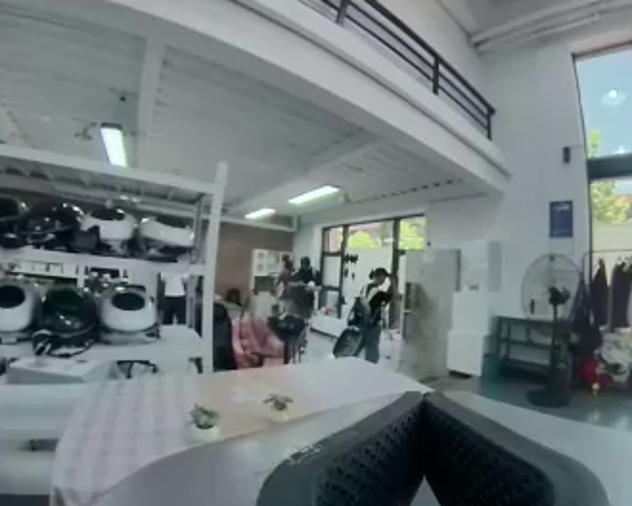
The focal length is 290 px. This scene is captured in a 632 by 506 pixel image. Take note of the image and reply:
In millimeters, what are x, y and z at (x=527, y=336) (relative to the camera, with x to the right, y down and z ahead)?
(2473, 1053, 2788)

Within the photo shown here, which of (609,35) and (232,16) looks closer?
(232,16)

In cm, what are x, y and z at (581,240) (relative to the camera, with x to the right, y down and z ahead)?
(299.3, -14.7, 241.4)

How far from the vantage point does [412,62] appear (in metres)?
2.600

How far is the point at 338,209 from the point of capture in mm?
6280

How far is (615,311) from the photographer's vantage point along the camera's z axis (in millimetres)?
1847

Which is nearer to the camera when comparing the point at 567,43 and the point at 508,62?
the point at 567,43

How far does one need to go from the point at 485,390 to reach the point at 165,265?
120.39 inches

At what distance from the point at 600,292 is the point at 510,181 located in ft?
6.234

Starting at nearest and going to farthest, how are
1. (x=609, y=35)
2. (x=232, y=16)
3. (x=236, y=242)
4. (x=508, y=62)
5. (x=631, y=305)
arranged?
(x=232, y=16)
(x=631, y=305)
(x=609, y=35)
(x=508, y=62)
(x=236, y=242)

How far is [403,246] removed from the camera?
16.768 ft

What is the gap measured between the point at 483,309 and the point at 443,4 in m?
4.285

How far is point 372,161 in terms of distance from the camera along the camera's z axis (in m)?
3.728

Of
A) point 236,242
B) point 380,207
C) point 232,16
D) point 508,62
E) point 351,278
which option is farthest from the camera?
point 236,242

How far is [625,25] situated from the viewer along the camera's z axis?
5.743ft

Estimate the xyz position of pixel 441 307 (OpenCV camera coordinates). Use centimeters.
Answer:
(167.6, 76.8, 366.8)

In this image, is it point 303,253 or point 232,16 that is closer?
point 232,16

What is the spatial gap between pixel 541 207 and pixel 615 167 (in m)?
1.117

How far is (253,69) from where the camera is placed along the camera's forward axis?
5.763ft

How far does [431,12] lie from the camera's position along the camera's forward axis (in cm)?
299.3

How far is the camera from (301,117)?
2.872 m

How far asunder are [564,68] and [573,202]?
2068 mm

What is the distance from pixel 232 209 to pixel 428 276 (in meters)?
4.360
